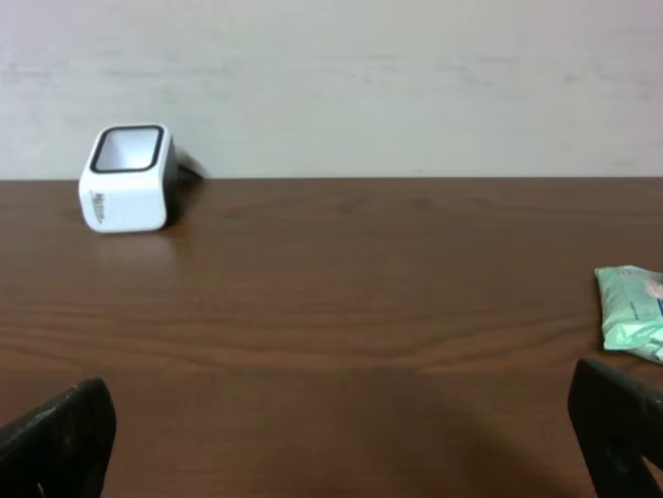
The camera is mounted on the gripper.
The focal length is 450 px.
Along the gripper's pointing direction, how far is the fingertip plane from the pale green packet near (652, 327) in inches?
7.6 inches

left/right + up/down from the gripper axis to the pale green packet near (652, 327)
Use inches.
Right 8.9 inches, down 4.4 inches

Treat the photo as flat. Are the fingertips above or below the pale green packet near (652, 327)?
Below

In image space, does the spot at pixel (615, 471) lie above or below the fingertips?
Below

